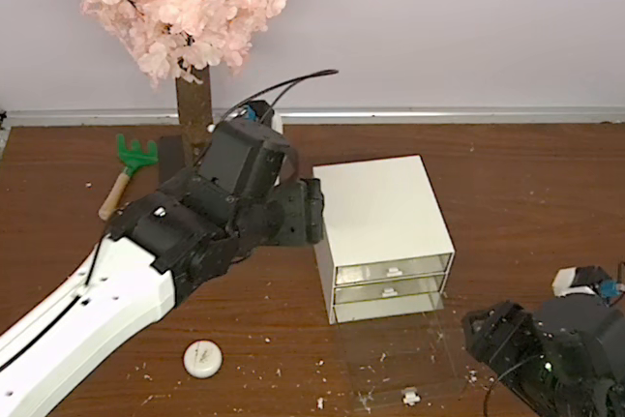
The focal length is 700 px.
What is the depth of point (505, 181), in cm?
115.2
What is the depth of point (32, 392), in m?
0.45
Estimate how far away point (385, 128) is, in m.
1.25
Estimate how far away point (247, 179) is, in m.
0.60
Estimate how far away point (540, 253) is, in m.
1.06
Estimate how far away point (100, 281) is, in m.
0.51
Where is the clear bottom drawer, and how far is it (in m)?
(388, 365), 0.939 m
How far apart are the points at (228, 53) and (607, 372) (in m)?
0.58
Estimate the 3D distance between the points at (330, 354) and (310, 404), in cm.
7.9
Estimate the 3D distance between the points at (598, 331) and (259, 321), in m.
0.54
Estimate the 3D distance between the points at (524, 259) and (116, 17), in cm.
67.9
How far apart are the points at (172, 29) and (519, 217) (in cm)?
64.8
